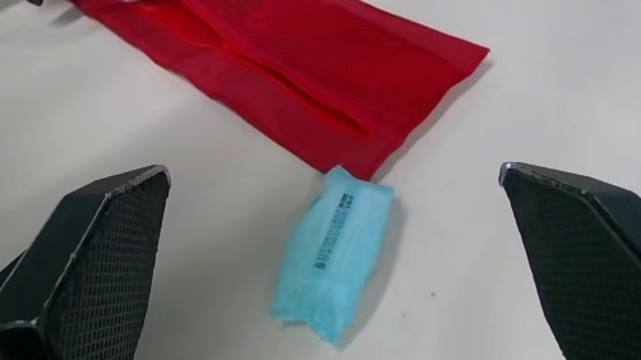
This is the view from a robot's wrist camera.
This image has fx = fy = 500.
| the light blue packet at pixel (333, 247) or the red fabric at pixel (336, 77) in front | light blue packet |
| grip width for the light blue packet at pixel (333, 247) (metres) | 0.045 |
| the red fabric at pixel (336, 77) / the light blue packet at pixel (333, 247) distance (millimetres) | 151 |
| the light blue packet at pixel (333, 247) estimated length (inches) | 3.3 |
